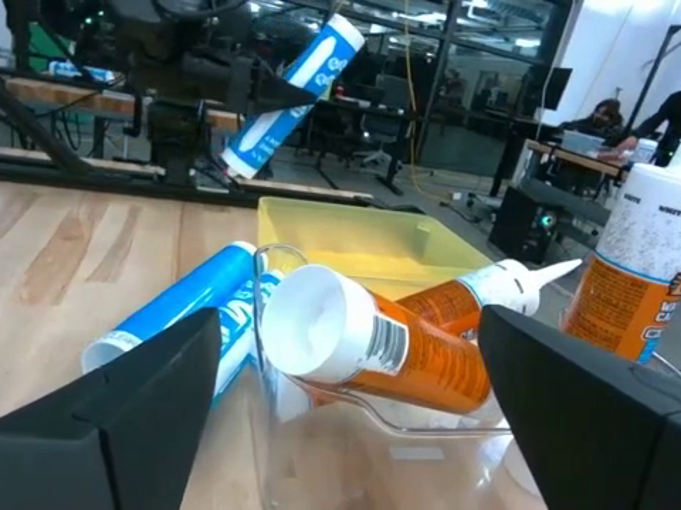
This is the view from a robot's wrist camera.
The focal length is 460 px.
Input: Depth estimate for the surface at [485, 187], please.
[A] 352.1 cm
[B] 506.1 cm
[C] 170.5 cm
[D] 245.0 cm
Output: [B] 506.1 cm
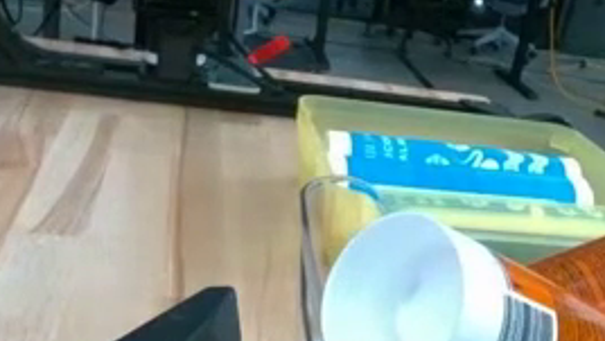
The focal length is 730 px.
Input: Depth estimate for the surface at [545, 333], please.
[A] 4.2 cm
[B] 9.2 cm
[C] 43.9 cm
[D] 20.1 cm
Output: [D] 20.1 cm
